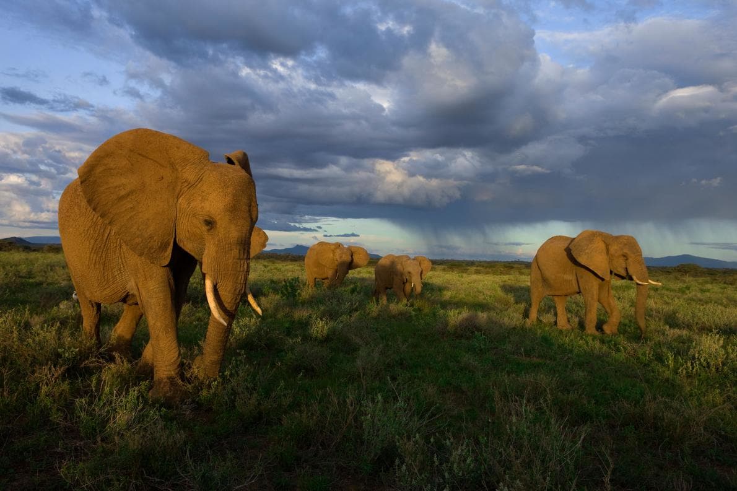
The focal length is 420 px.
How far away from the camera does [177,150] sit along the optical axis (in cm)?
462

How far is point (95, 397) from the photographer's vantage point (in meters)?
4.64

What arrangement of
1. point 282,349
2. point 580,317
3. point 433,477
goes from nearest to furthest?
point 433,477
point 282,349
point 580,317

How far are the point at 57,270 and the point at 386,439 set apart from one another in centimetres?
1880

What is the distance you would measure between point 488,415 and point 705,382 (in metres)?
3.93

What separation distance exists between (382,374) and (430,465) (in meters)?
2.66

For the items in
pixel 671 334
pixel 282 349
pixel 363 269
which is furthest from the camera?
pixel 363 269

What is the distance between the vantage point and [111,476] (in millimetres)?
3150

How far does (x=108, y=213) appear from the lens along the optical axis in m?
4.51

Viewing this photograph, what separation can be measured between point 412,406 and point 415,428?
32.8 inches

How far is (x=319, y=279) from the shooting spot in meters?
23.3

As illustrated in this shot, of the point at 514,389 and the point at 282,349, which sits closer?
the point at 514,389

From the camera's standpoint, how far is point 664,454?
4.27 metres

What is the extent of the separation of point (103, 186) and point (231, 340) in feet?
12.1

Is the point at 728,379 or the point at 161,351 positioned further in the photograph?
the point at 728,379

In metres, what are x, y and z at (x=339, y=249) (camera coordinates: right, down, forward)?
(-1.29, 0.19, 18.95)

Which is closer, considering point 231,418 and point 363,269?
point 231,418

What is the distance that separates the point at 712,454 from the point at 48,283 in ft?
59.2

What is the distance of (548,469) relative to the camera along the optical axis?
140 inches

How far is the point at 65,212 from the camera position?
5633mm

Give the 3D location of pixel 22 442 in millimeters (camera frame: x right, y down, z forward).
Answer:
(-3052, 1738, 3736)

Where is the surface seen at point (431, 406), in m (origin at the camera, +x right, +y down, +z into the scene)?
(0.78, 1.99, 5.23)

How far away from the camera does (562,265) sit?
11.5 meters
